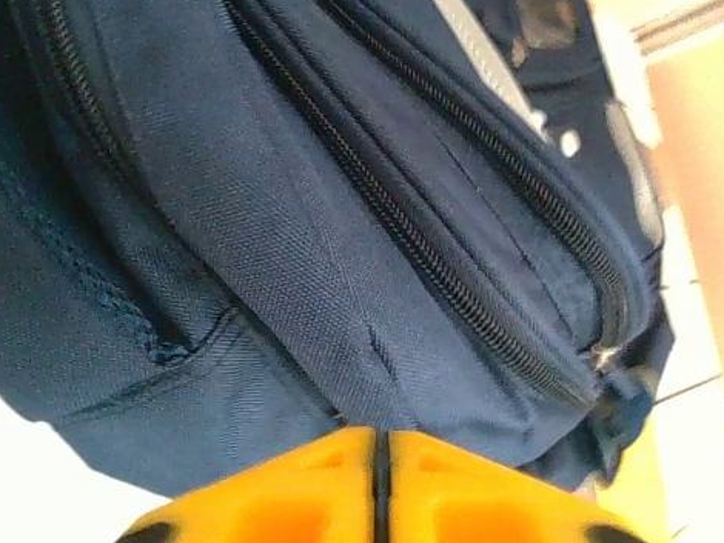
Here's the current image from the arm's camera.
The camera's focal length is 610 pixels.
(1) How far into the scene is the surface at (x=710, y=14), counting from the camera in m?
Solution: 0.698 m
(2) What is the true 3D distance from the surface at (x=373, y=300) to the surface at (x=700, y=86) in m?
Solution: 0.756 m
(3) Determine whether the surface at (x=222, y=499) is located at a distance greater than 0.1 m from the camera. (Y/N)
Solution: N
